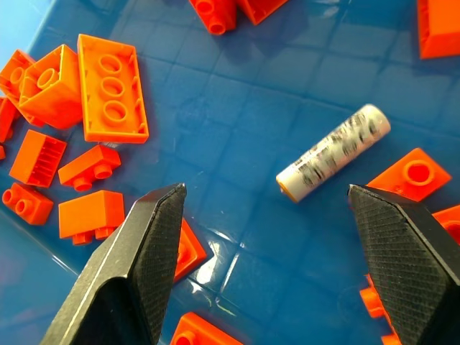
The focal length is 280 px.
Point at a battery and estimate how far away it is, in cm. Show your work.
Pixel: (333, 153)
Opposite edges: (322, 138), (343, 166)
Apparent size = √((343 - 322)² + (166 - 138)²) = 35 px
Physical size ≈ 1.5 cm
Depth = focal length · physical size / apparent size = 280 · 1.5 / 35 = 12.0 cm
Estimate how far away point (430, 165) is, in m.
0.11
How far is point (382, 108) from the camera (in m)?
0.13
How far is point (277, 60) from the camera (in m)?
0.15
